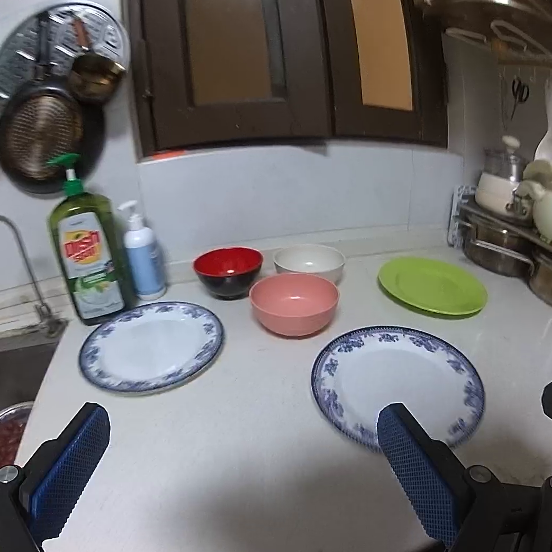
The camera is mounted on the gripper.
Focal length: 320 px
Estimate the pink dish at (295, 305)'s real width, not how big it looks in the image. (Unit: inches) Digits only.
4.8
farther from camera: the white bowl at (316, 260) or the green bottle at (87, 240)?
white bowl
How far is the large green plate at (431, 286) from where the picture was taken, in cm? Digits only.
53.0
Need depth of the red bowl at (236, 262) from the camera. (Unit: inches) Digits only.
22.8
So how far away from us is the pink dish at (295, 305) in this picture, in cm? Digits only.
48.7
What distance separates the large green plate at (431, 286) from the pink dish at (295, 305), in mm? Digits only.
275
